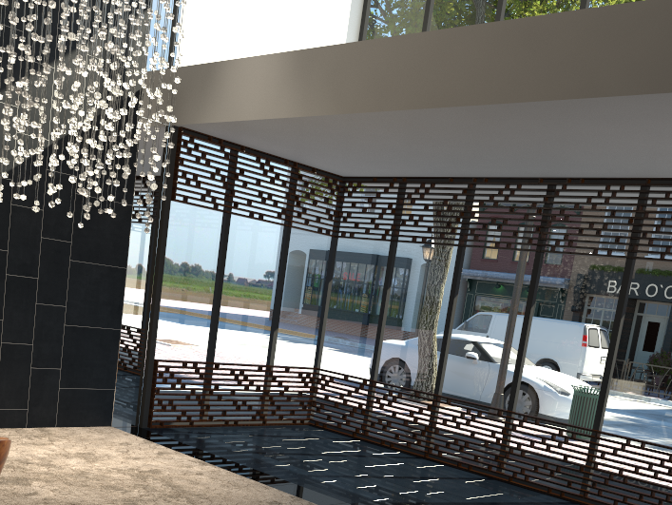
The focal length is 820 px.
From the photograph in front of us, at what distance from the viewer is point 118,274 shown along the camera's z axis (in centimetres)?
755

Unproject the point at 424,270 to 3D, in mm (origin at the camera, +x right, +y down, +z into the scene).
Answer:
(906, 194, 8598)

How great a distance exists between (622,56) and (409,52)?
156cm

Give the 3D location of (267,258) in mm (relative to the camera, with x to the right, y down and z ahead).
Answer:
(-721, 70, 8837)

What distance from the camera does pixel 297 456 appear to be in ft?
24.1

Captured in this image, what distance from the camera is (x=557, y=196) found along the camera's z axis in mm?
7622

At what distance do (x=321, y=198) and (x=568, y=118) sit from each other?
4063mm

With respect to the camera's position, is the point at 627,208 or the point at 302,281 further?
the point at 302,281

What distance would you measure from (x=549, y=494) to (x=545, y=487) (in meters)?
0.07

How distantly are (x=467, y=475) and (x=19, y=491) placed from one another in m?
4.22

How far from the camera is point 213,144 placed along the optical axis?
816cm

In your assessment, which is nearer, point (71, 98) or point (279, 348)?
point (71, 98)

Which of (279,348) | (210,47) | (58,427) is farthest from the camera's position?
(279,348)

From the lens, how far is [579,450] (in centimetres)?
713

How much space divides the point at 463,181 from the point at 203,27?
281 cm

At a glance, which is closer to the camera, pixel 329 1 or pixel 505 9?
pixel 505 9

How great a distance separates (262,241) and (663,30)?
480 centimetres

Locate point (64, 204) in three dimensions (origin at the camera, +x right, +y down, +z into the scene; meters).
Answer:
(-2.29, -0.38, 7.15)

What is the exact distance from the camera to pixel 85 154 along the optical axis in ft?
18.6

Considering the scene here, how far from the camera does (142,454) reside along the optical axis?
256 inches

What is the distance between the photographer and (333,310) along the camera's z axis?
9.38 meters

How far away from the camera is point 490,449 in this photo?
772cm

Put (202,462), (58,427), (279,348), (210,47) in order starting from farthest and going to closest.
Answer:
(279,348) > (210,47) > (58,427) > (202,462)
